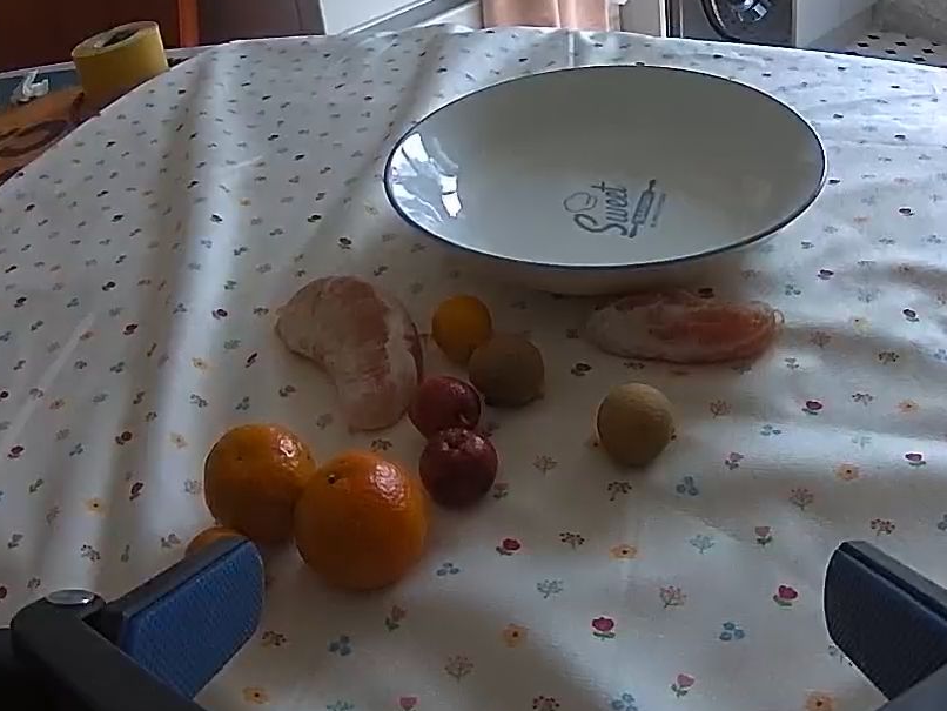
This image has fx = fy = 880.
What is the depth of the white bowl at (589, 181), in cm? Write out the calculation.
Actual span ≈ 20.1 cm
Edges: (384, 179), (823, 179)
Apparent span = 823 − 384 = 439 px
Depth = focal length × actual span ÷ apparent span = 880 × 20.1 ÷ 439 = 40.3 cm
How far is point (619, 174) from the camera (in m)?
0.450
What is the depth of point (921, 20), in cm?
260.9
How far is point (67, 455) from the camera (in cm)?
31.9
